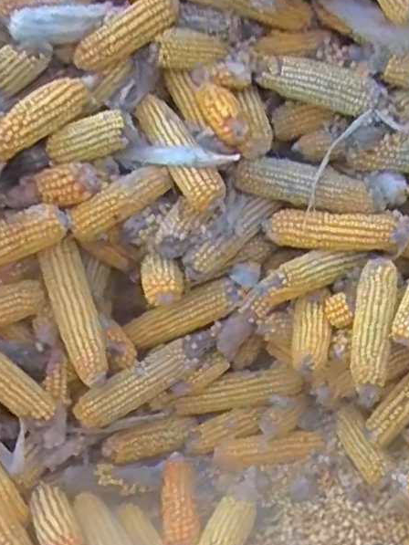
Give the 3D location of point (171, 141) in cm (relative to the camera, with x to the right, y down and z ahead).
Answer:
(-3.8, -15.3, 82.6)

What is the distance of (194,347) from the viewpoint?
0.889 m

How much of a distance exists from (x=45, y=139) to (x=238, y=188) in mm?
238

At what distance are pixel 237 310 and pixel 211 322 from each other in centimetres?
4.0

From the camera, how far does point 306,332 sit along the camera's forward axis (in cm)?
83.6

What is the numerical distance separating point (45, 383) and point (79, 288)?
0.427 ft

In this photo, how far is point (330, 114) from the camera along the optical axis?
86.4 cm

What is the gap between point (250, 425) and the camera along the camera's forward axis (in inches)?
36.54

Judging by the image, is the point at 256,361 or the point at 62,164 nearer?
the point at 62,164

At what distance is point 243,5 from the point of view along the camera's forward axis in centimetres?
83.2

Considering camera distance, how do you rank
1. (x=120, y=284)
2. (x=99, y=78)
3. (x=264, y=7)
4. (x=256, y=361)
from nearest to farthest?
(x=264, y=7) < (x=99, y=78) < (x=256, y=361) < (x=120, y=284)

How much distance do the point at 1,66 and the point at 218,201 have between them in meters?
0.300

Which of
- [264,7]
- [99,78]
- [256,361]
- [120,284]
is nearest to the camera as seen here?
[264,7]

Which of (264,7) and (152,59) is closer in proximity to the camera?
(264,7)

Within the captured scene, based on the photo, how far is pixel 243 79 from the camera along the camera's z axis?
84.3cm

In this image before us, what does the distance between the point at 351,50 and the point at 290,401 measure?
0.458 m

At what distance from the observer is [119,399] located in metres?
0.882

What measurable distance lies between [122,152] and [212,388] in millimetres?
333

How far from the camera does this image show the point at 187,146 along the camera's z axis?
0.825 m

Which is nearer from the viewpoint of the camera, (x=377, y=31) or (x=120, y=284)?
(x=377, y=31)

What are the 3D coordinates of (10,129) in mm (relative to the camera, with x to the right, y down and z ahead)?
(-220, -161, 819)

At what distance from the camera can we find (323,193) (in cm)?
84.2

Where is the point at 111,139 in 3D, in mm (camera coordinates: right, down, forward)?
(-109, -158, 847)
